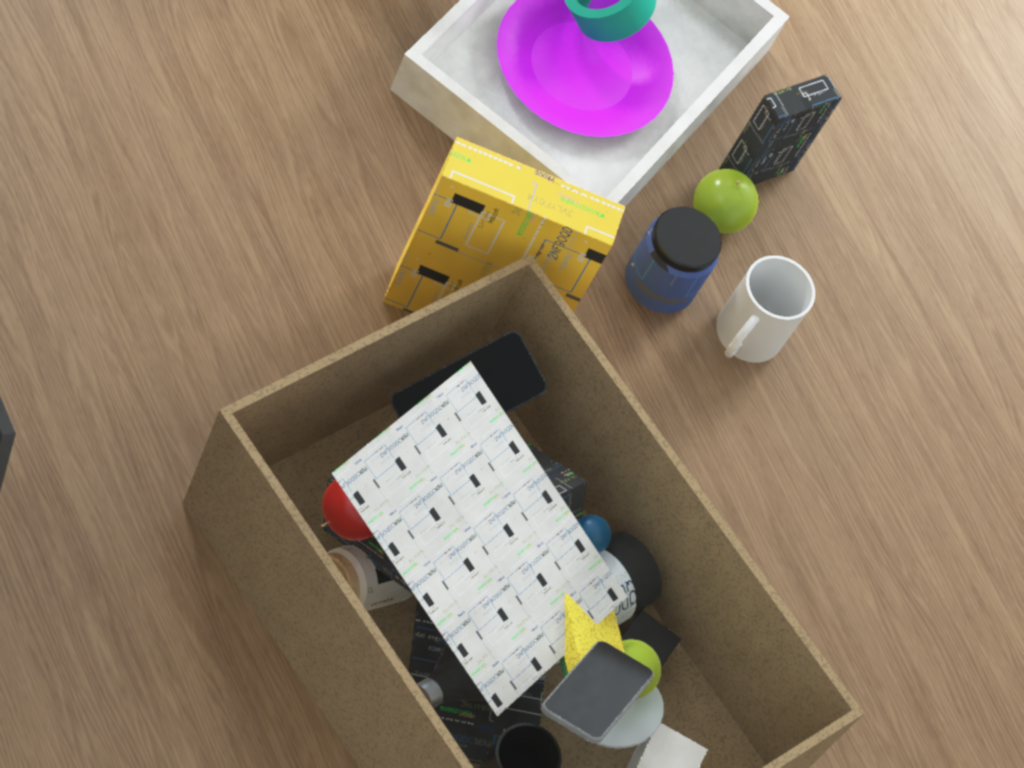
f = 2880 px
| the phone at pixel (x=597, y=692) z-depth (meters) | 2.87 |
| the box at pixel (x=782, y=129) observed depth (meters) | 3.35 |
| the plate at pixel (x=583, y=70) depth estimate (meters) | 3.47 |
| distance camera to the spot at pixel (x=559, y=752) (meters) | 2.95 |
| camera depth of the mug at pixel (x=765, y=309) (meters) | 3.38 |
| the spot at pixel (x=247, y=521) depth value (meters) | 2.94 |
